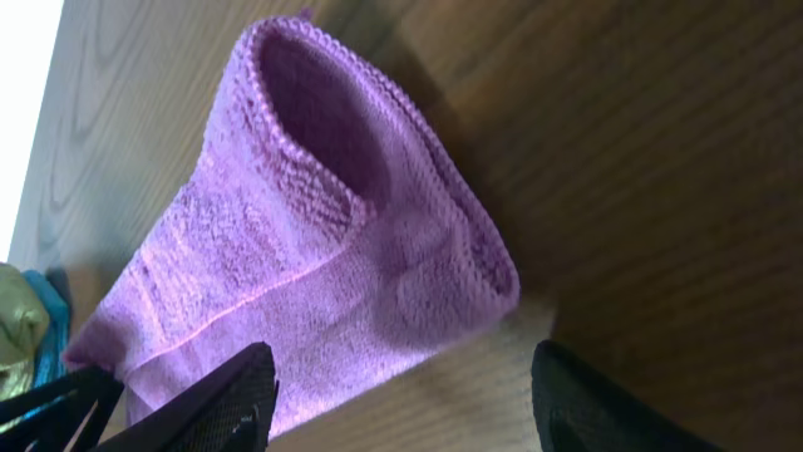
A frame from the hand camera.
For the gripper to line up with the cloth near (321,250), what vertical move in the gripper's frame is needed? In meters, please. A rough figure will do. 0.01 up
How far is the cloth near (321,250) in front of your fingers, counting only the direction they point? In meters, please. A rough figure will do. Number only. 0.04
